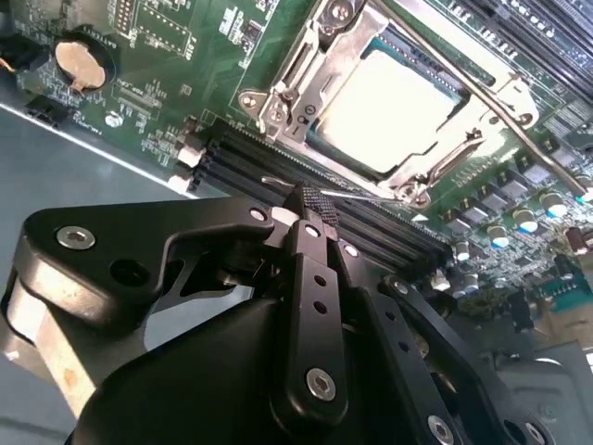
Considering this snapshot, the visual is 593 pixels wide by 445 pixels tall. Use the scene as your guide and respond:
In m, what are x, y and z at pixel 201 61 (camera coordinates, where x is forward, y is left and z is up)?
(0.145, 0.037, 0.064)

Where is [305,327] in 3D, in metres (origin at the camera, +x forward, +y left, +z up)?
(0.074, -0.002, -0.021)

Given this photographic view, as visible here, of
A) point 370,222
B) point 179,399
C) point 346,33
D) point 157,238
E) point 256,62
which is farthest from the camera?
point 370,222

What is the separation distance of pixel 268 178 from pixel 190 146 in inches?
1.66

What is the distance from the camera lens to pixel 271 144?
169 millimetres

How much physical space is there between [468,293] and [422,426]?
19.1cm

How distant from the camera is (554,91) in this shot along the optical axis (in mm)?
131

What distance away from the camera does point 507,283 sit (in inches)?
8.56

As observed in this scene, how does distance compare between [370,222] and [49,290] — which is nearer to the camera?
[49,290]

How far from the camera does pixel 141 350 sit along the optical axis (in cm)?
6.8

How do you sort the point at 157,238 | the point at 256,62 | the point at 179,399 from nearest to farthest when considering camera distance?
the point at 179,399, the point at 157,238, the point at 256,62

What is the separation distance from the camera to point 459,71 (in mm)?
129

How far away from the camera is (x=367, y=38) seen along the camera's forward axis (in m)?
0.121

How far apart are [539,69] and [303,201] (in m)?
0.095

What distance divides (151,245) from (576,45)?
14.4cm

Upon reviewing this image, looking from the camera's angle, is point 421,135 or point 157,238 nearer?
point 157,238

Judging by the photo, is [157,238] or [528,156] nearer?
[157,238]

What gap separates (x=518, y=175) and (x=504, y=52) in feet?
0.186

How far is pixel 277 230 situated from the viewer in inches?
4.69

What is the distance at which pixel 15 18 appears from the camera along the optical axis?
0.144 m

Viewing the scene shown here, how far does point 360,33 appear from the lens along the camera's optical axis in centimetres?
12.1

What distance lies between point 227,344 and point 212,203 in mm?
47

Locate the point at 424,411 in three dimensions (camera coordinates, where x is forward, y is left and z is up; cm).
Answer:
(6.7, -2.4, -3.5)
